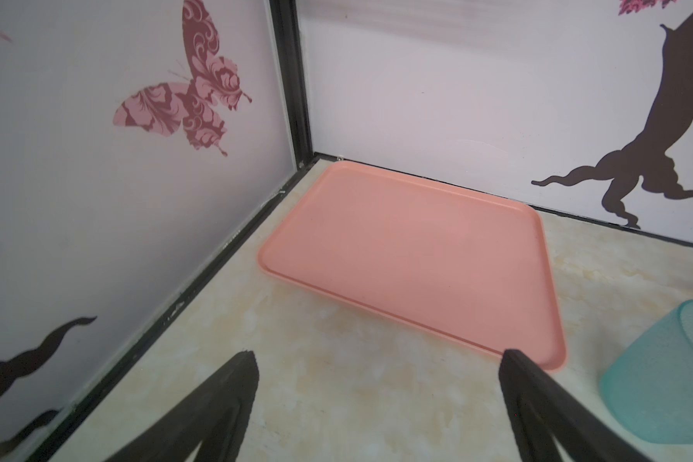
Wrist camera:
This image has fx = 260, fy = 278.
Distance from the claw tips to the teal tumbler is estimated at twenty-seven centimetres.
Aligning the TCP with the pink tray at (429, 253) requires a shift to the right.
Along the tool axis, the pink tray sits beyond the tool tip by twenty-five centimetres.
